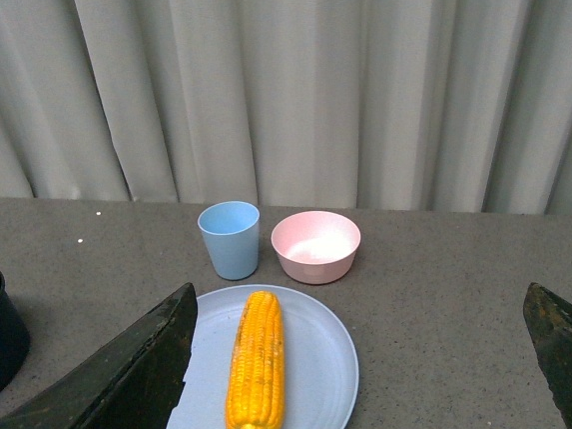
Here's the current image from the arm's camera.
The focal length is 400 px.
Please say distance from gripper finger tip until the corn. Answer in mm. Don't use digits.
two hundred eighty-one millimetres
